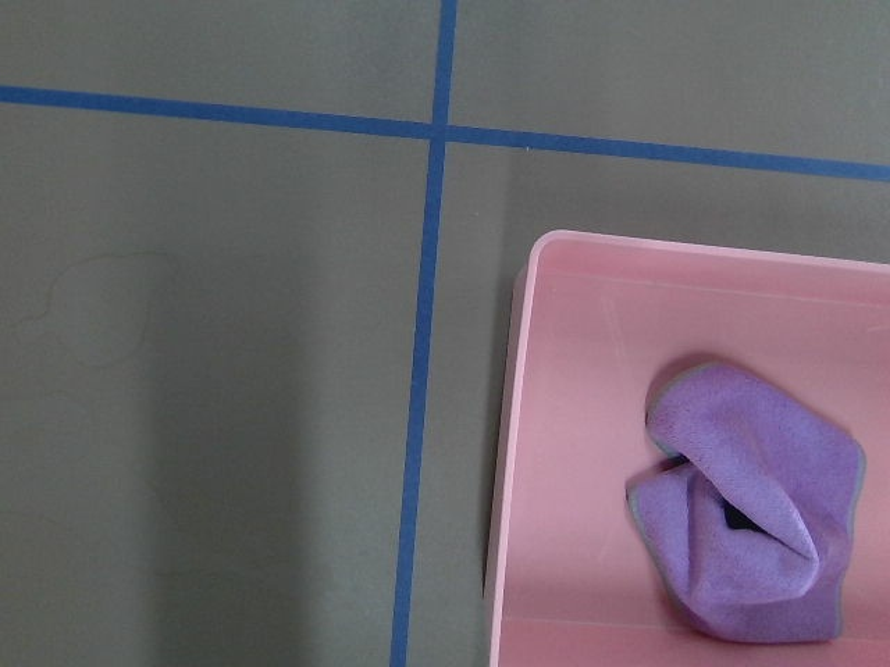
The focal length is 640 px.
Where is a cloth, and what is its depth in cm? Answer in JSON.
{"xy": [751, 507], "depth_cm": 34.8}
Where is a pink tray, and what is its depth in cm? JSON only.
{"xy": [558, 457], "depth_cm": 41.3}
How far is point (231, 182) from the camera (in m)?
0.40
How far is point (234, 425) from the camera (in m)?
0.40
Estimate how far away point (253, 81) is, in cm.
39.9
